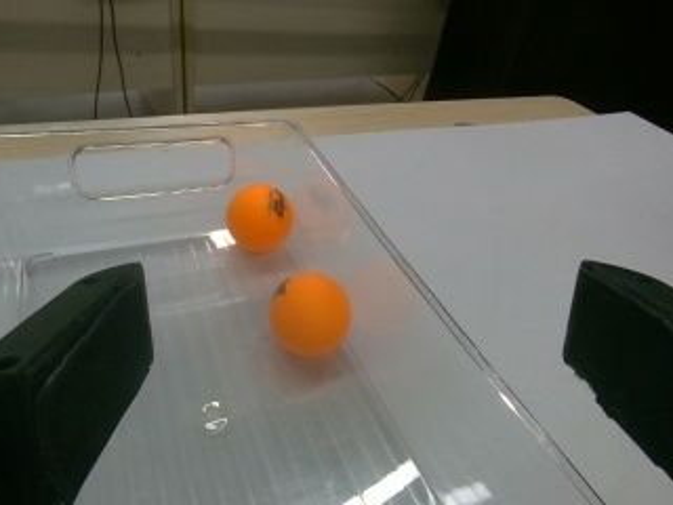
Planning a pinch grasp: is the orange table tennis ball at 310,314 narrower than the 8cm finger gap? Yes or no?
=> yes
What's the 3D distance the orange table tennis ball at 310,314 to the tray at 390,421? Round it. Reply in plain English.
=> The real-world distance between the orange table tennis ball at 310,314 and the tray at 390,421 is approximately 6cm.
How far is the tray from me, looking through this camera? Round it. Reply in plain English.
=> In camera coordinates, the tray has a depth of 22cm.
